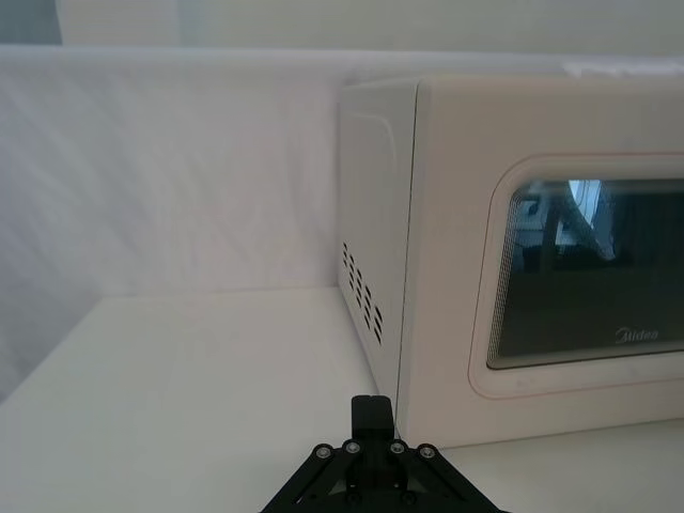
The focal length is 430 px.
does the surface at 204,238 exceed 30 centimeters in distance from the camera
Yes

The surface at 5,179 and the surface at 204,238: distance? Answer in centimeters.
About 22.5 centimeters

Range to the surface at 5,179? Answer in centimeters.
About 47.6 centimeters

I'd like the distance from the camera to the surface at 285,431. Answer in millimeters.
About 329 millimeters

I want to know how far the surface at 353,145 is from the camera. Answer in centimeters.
About 41.2 centimeters

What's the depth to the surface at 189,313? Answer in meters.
About 0.500 meters

